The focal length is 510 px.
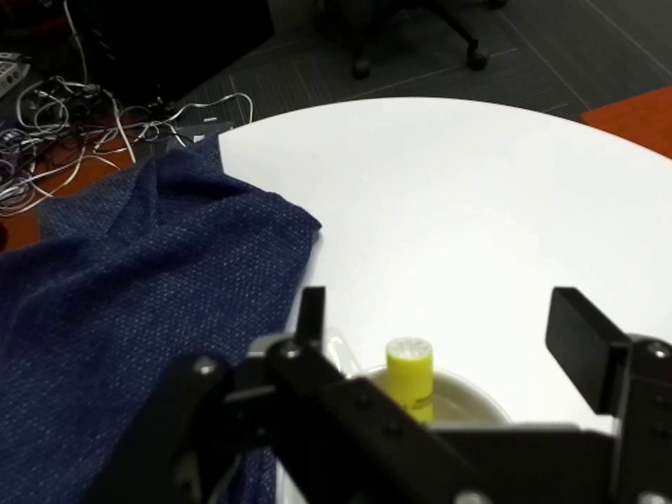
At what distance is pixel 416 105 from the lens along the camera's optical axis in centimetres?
42.3

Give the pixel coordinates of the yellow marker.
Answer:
(409, 382)

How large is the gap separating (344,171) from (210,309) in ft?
0.504

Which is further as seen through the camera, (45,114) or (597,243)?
(45,114)

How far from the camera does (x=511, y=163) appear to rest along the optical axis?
37.9 cm

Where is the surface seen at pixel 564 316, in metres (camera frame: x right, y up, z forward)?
(0.068, -0.019, 0.152)

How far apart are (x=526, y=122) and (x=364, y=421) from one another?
365mm

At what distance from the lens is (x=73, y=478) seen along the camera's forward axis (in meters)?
0.248

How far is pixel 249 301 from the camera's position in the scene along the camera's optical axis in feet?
0.969

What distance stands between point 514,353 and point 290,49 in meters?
1.445

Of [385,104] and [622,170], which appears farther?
[385,104]

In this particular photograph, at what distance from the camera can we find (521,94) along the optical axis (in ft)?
4.392

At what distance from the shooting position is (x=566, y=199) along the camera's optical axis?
1.167 feet

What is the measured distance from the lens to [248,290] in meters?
0.303

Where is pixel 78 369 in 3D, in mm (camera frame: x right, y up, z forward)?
(-144, -66, 289)

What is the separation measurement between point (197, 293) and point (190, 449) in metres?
0.226

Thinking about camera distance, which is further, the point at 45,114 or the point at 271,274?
the point at 45,114

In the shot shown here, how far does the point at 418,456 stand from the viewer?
0.078 metres
